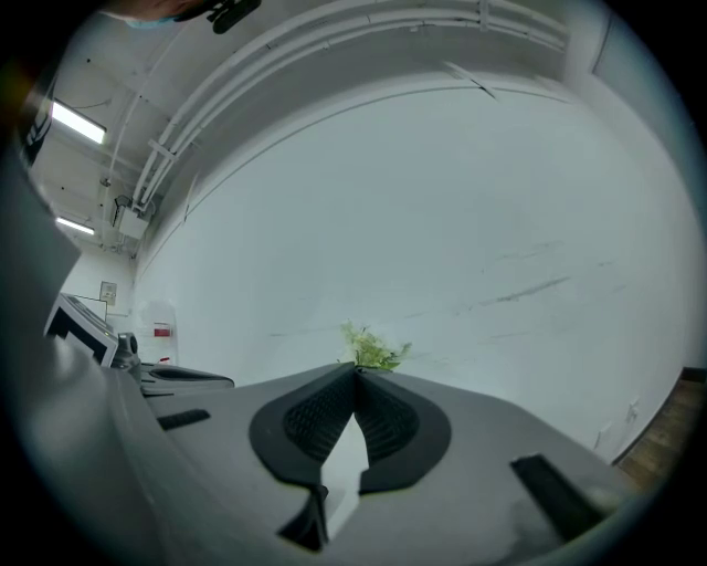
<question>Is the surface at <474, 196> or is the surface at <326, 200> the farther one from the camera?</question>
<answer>The surface at <326, 200>.</answer>
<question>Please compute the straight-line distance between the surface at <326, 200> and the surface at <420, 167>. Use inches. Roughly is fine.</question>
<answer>15 inches.</answer>
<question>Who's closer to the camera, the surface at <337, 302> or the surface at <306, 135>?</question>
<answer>The surface at <337, 302>.</answer>
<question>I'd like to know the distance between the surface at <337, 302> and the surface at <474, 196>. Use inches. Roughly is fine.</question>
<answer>23 inches.</answer>
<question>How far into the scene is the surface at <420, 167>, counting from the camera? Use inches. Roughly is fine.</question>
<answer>21 inches.</answer>
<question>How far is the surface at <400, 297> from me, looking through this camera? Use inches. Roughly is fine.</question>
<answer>19 inches.</answer>
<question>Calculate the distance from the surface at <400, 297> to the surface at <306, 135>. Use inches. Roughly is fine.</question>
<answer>42 inches.</answer>
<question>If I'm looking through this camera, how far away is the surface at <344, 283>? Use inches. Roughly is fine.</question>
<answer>21 inches.</answer>
